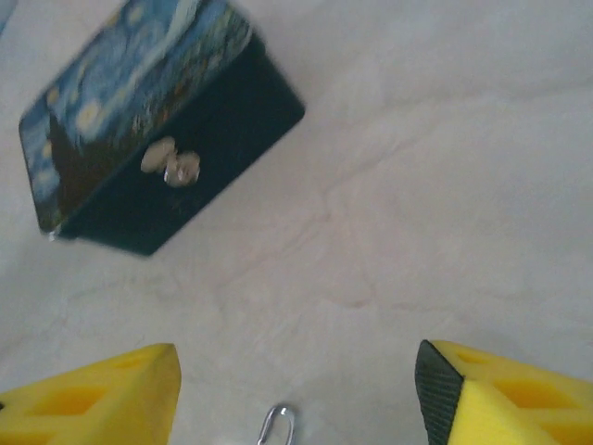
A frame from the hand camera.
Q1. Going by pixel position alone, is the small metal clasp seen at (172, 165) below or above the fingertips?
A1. Above.

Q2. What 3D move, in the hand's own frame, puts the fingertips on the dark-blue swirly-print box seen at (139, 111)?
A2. 89 millimetres left; 39 millimetres up; 145 millimetres forward.

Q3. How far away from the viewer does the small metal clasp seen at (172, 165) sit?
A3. 215 millimetres.

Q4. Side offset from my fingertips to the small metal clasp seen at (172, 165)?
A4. 73 millimetres left.

